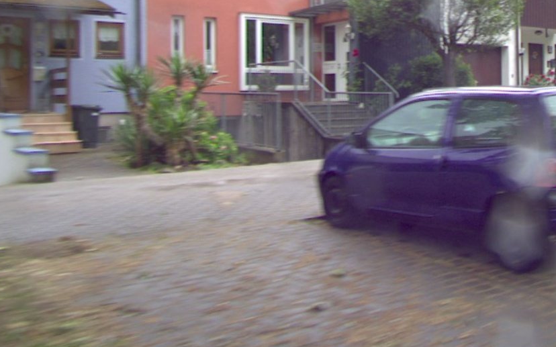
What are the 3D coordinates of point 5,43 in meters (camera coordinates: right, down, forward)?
(-6.06, -2.86, 16.08)

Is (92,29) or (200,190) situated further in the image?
(92,29)

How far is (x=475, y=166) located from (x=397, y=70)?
13.3m

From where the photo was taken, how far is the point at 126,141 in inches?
496

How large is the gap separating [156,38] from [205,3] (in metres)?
1.63

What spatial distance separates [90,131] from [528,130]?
12.3m

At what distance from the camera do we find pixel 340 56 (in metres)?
19.3

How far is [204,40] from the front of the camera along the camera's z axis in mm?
18288

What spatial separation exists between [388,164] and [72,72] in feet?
40.0

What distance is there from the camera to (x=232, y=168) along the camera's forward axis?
11141mm

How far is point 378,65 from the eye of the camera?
18071 millimetres

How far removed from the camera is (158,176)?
10.4m

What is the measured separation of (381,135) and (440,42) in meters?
10.2

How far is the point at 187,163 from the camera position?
1246 centimetres

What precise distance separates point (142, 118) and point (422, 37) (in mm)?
7157

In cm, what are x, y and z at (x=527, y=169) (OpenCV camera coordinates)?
(190, -1, 491)

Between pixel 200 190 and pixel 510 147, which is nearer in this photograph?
pixel 510 147

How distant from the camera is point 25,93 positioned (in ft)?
53.7

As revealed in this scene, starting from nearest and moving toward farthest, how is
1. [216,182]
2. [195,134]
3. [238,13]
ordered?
[216,182], [195,134], [238,13]

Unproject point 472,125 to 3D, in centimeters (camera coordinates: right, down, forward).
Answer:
(172, -40, 574)

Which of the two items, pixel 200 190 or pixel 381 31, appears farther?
pixel 381 31

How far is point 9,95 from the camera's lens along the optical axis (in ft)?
53.4

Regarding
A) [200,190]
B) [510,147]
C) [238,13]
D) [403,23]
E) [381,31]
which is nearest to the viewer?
[510,147]
